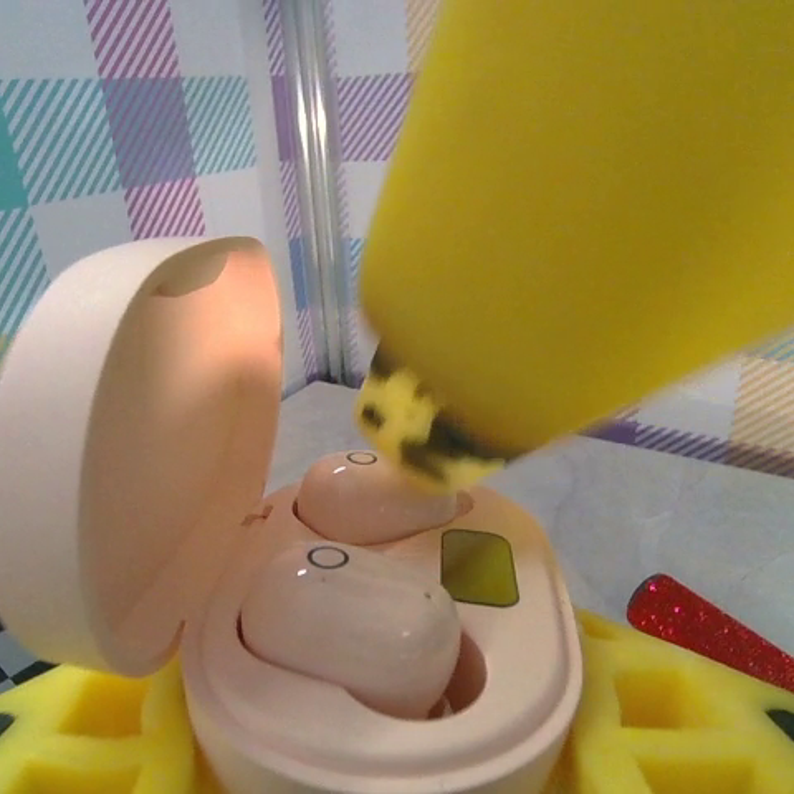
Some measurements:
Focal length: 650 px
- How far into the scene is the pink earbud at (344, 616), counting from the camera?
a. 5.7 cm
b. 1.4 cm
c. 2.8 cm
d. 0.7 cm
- a
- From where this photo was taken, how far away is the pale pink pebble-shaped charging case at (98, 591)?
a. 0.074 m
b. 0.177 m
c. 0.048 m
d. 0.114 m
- c
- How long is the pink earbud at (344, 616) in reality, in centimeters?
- 2.1 cm.
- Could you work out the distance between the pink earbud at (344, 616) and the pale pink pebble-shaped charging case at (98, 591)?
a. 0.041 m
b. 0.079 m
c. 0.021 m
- c
